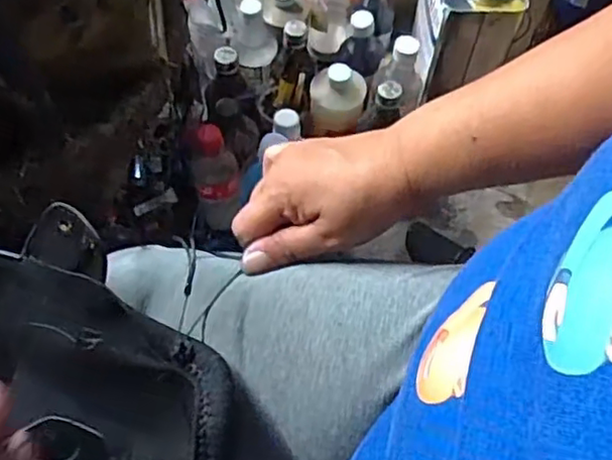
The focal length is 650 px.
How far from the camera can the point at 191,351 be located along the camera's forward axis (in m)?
0.342

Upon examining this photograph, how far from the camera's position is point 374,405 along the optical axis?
33.8cm

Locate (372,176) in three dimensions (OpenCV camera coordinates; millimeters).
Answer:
(39, -31, 374)

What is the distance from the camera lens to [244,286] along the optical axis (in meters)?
0.371

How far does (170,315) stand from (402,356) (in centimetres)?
12.9

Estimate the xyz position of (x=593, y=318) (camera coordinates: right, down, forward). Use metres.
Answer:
(0.073, 0.022, 0.165)

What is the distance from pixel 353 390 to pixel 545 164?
16.2 cm

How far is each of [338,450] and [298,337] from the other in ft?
0.204

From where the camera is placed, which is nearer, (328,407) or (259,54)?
(328,407)

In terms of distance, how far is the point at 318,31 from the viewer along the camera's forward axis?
1003 mm

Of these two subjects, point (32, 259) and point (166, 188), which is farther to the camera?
point (166, 188)

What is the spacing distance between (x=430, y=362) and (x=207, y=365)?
0.136m

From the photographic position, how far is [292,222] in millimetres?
385

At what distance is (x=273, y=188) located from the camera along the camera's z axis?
15.23 inches

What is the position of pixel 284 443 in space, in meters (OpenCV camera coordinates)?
(-0.011, 0.113, 0.343)

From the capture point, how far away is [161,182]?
846 millimetres

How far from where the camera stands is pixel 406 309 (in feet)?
1.161

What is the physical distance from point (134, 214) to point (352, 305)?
53.3 cm

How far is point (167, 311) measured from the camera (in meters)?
0.360

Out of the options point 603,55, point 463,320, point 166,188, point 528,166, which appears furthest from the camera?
point 166,188

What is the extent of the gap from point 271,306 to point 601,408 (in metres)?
0.225

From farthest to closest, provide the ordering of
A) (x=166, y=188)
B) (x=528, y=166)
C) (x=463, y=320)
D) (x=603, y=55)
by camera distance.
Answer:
(x=166, y=188), (x=528, y=166), (x=603, y=55), (x=463, y=320)

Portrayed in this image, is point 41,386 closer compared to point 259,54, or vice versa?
point 41,386
